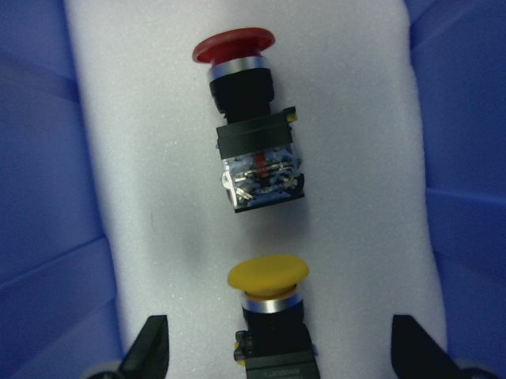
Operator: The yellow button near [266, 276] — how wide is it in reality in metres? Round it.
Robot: Looks like 0.04 m.
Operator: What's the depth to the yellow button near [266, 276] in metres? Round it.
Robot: Close to 0.17 m.
